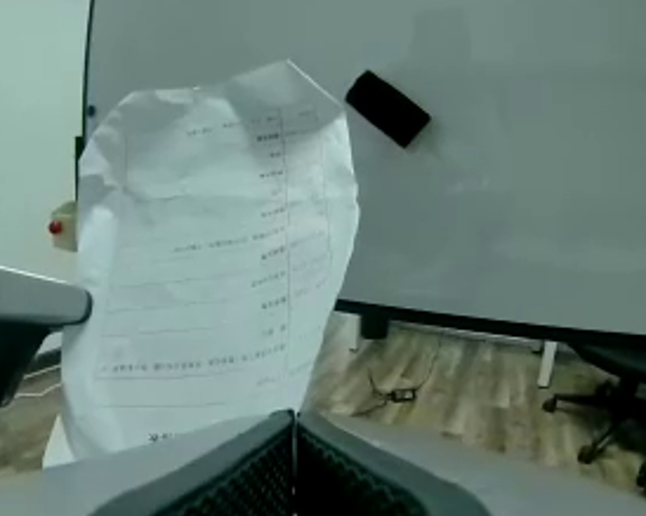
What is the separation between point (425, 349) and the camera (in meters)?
2.691

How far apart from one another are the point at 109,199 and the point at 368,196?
0.363m

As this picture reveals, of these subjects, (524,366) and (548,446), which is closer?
(548,446)

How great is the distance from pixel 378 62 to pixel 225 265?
0.410 m

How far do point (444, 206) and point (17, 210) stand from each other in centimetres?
221.2

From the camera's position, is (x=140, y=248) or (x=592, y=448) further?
(x=592, y=448)

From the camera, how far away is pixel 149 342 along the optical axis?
0.633 ft

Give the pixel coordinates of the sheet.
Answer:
[218, 260]

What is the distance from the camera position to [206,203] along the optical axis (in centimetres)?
20.8

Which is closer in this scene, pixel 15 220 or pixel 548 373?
pixel 15 220

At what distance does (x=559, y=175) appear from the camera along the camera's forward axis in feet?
1.322

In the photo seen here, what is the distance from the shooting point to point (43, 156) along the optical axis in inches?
66.21

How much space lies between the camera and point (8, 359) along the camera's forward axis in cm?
17.2

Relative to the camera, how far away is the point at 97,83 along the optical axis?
725mm

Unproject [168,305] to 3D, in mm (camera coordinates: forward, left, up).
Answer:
(198, 91, -29)

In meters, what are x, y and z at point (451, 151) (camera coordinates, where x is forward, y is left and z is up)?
(0.450, -0.172, 0.139)

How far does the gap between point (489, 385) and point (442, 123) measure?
213.1 cm

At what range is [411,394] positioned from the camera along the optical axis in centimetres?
205.8
